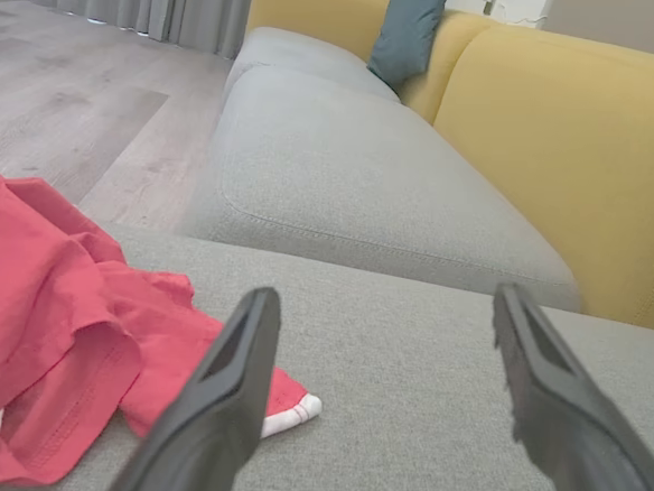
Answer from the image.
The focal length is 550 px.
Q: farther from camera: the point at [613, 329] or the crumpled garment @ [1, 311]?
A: The point at [613, 329]
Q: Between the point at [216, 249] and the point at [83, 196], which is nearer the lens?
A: The point at [216, 249]
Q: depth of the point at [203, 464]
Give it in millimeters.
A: 71 mm
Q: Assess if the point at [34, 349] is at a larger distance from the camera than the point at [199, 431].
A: Yes
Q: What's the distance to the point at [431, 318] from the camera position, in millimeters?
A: 450 mm
